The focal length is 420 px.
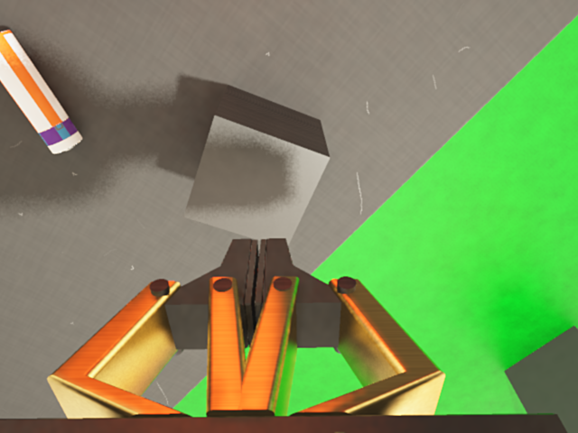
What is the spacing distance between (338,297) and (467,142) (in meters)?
1.188

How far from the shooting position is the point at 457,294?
1.445 meters

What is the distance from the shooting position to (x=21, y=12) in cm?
17.1

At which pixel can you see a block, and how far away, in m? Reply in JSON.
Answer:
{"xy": [257, 168], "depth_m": 0.160}

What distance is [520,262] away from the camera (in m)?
1.380

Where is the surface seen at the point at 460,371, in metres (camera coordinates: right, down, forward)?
(0.667, 0.603, 1.647)

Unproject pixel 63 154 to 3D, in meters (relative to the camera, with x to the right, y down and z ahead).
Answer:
(-0.108, -0.030, 0.203)

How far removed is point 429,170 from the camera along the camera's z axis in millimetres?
1206

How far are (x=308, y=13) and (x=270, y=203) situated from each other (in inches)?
3.14

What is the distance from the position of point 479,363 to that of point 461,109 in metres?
1.686

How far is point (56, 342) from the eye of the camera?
268 mm

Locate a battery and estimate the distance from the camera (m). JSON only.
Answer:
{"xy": [29, 90], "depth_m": 0.174}

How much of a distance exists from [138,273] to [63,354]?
89 mm

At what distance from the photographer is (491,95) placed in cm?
19.2

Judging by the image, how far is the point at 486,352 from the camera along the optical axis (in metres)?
1.594

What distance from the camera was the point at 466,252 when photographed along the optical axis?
1.354 m
